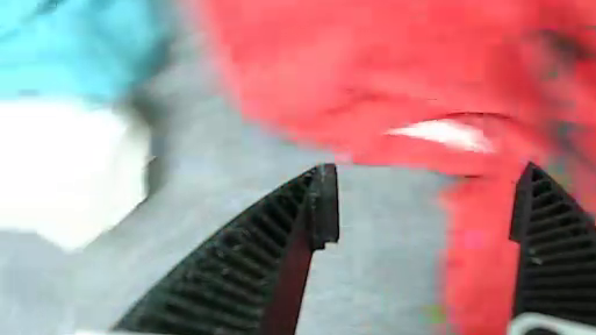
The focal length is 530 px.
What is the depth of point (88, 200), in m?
0.236
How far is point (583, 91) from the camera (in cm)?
26.6
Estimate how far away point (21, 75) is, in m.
0.232
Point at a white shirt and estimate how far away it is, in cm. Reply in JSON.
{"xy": [64, 171], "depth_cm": 23.5}
